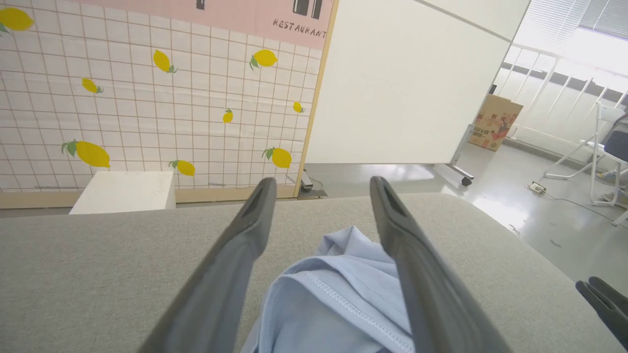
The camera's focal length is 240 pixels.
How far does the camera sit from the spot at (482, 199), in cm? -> approx. 151.5 cm
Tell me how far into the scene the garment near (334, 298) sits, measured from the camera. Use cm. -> approx. 18.4 cm
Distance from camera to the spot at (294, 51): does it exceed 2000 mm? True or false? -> false
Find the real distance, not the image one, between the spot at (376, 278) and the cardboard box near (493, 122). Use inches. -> approx. 113.4 in
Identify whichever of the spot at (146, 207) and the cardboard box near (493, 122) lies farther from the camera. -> the cardboard box near (493, 122)
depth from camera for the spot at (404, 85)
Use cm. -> approx. 119.3 cm
